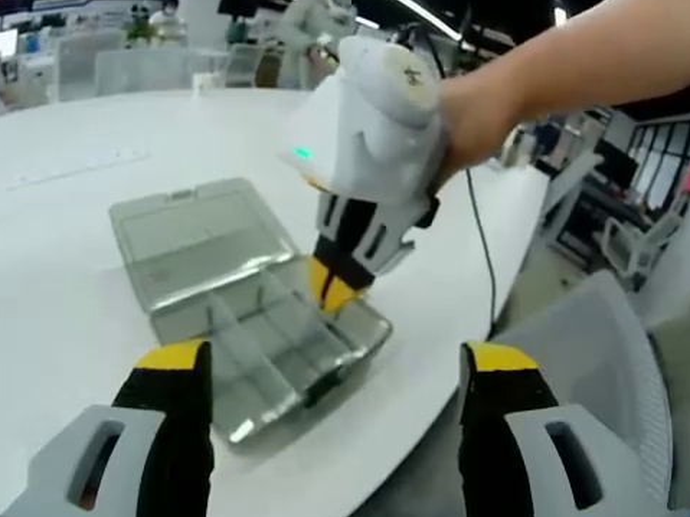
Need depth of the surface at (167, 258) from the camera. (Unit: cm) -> 24.0
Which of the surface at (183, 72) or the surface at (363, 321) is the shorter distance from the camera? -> surface at (363, 321)
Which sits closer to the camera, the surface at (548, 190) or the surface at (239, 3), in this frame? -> surface at (548, 190)
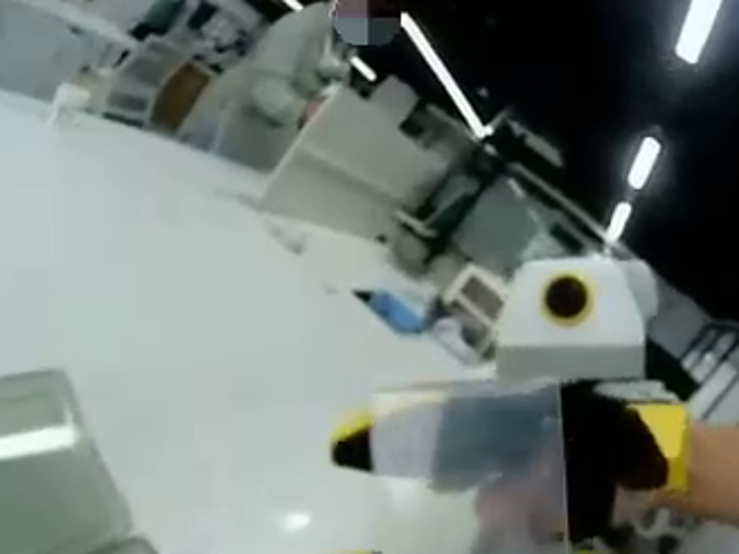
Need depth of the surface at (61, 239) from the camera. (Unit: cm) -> 52.4
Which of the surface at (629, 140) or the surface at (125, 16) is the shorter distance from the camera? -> surface at (125, 16)
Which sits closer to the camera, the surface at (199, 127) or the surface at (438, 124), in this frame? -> surface at (199, 127)
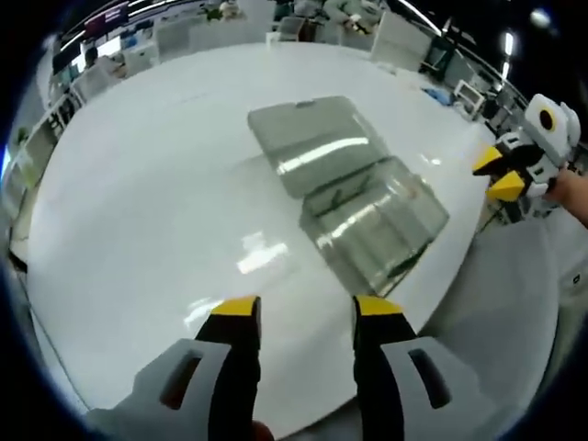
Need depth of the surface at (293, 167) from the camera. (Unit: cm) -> 20.3
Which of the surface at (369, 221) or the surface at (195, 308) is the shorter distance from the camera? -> surface at (195, 308)
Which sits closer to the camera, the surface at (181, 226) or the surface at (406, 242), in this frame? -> surface at (181, 226)
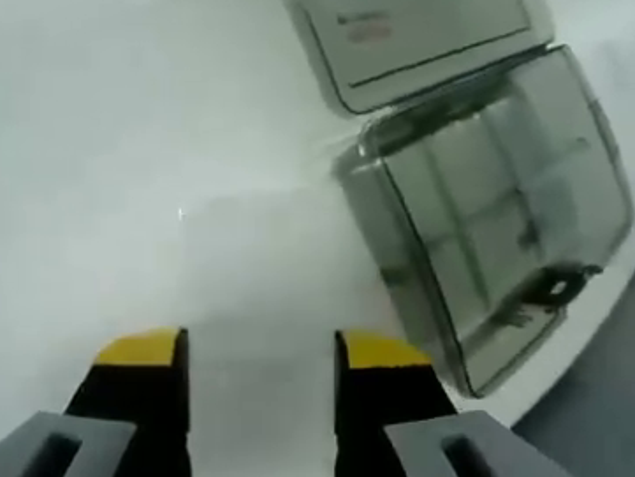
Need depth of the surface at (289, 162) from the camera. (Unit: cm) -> 16.3
